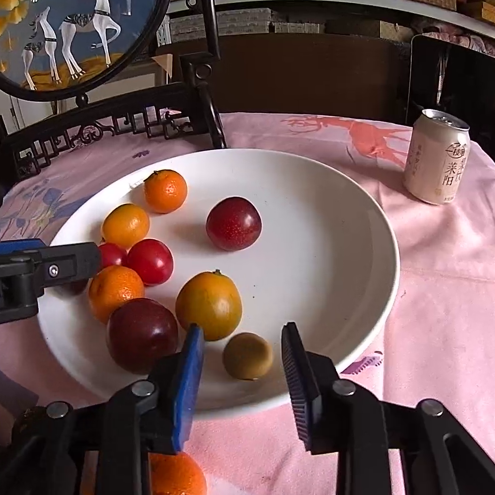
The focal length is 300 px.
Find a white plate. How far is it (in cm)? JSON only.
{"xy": [322, 265], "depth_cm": 20.5}
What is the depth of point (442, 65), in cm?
61.1
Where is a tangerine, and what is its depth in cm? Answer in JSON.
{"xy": [164, 186], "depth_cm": 24.3}
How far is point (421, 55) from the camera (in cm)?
62.2
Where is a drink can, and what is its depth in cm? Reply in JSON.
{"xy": [438, 153], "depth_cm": 22.7}
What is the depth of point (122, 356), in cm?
13.4
